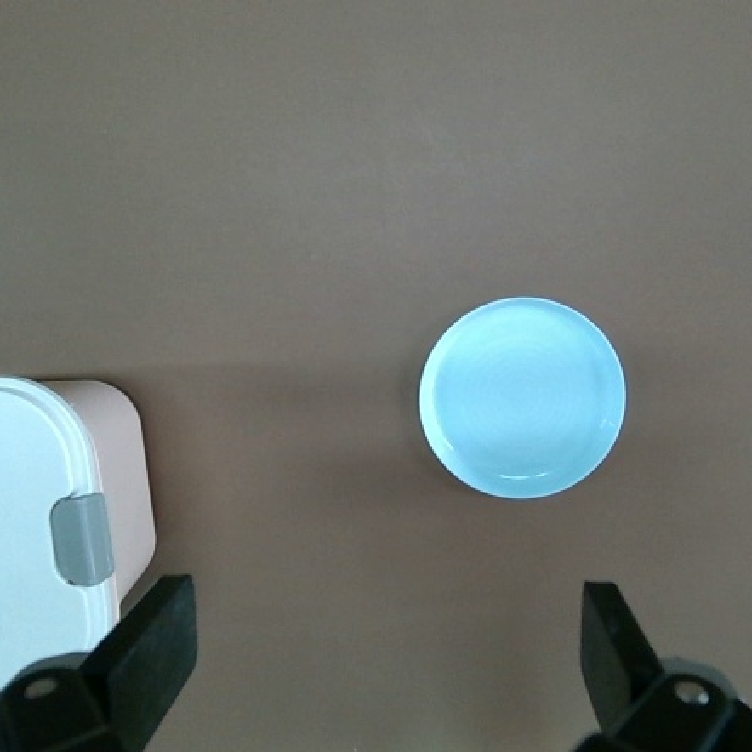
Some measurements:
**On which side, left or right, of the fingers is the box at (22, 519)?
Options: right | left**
left

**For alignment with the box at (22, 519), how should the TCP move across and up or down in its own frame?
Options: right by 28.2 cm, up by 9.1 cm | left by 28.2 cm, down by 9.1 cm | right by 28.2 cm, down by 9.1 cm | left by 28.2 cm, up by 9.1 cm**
left by 28.2 cm, down by 9.1 cm

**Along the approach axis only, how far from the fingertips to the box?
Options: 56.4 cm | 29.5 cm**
29.5 cm

